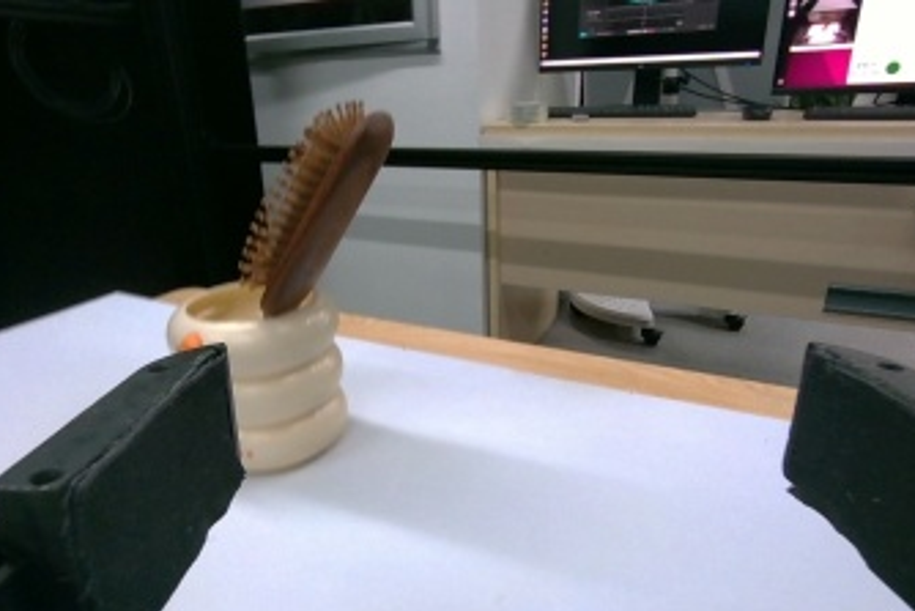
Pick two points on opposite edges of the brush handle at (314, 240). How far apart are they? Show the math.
True size ~ 12.6 cm
Edge pixels: (272, 315), (385, 114)
Size in the image = sqrt((385 - 272)**2 + (315 - 114)**2) = 231 px
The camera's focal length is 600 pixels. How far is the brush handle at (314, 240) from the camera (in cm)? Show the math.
Distance from the camera = focal length * true size / size in the image = 600 * 12.6 / 231 = 32.7 cm
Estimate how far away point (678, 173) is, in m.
1.04
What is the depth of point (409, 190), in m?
1.62
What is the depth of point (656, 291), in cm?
146.1
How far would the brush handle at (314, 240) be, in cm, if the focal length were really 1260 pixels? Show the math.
Distance from the camera = focal length * true size / size in the image = 1260 * 12.6 / 231 = 68.7 cm
